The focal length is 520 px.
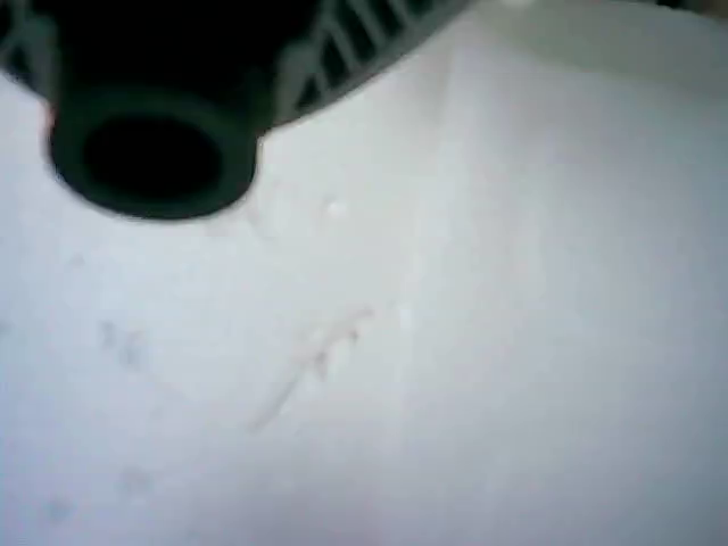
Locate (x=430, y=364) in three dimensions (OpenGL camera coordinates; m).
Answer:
(0.033, -0.045, -0.234)

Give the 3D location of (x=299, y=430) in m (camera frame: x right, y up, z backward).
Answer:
(-0.026, -0.076, -0.237)

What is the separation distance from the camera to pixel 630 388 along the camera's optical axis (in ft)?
0.801

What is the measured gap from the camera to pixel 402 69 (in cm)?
20.1

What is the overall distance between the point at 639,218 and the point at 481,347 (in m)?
0.087

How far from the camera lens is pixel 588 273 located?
22.8cm

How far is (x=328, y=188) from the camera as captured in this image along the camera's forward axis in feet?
0.689

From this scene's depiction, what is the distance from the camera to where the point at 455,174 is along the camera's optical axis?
213 millimetres

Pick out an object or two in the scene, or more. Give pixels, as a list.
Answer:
- sleeve (150, 159)

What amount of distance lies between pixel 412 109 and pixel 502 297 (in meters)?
0.090

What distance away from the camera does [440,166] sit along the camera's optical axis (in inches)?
8.34

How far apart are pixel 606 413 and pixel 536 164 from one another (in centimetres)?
12.5

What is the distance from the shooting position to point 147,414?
229 millimetres

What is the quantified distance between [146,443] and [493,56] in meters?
0.221

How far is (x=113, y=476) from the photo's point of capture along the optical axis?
0.236 metres
